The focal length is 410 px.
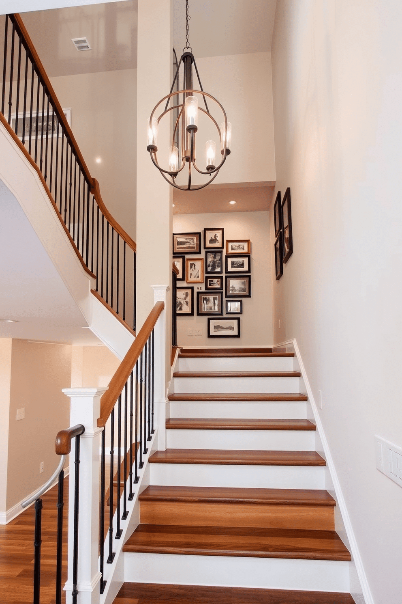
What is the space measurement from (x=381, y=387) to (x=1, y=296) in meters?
2.63

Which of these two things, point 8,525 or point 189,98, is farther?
point 8,525

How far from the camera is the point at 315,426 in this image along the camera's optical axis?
272 cm

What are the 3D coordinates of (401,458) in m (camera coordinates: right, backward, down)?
(0.67, -1.38, 0.52)

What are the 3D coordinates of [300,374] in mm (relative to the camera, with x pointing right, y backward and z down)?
(802, -3309, 581)

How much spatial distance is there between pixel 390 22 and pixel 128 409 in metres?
5.44

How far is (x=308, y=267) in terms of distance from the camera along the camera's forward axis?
9.63ft

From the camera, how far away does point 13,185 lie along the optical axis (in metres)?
2.04

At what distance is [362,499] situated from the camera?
1.81 m

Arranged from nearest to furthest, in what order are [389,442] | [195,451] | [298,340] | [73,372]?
1. [389,442]
2. [195,451]
3. [298,340]
4. [73,372]

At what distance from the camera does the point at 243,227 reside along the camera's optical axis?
21.0 feet

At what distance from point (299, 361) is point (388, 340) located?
1.96 m

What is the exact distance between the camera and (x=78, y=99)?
5832 mm

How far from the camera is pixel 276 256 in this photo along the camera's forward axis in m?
4.97

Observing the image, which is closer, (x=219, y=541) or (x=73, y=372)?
(x=219, y=541)

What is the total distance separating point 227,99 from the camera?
212 inches

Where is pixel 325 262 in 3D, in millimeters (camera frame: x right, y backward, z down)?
(733, -2432, -236)

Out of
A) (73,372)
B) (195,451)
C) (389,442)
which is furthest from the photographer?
(73,372)

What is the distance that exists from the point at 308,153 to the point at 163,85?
142 centimetres

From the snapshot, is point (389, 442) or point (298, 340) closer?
point (389, 442)

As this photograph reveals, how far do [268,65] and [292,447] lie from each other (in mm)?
4841

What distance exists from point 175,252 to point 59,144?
2.31 m

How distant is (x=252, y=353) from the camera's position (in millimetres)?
3814
